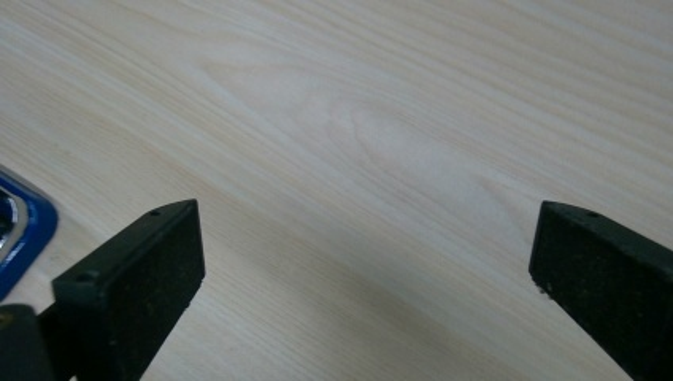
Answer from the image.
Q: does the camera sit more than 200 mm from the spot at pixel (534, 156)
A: no
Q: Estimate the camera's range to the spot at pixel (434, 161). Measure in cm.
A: That's 17.1 cm.
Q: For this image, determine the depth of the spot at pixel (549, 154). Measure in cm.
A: Somewhere near 16.9 cm.
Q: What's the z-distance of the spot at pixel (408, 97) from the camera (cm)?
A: Around 18.0 cm.
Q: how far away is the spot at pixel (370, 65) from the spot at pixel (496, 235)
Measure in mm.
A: Around 108 mm, point to point.
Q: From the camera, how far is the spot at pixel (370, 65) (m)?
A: I'd estimate 0.187 m.
